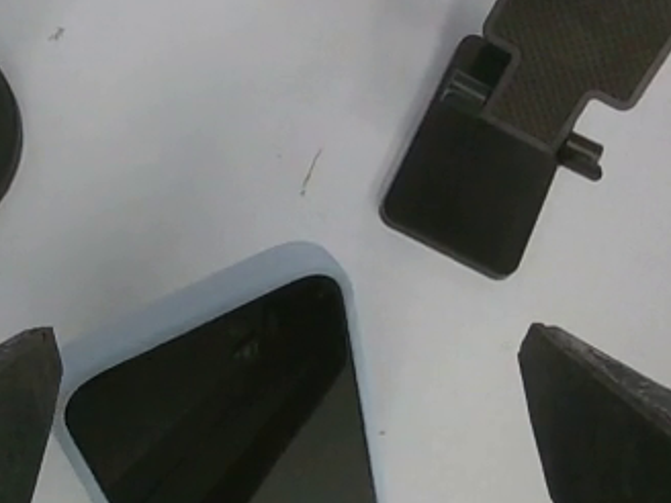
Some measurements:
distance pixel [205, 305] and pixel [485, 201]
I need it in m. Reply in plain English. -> Roughly 0.24 m.
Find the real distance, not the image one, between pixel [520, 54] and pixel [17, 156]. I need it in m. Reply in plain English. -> approx 0.22 m
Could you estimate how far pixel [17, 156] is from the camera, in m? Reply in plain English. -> It's roughly 0.35 m from the lens.
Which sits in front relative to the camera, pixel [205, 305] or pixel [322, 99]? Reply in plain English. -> Pixel [205, 305] is the nearer one.
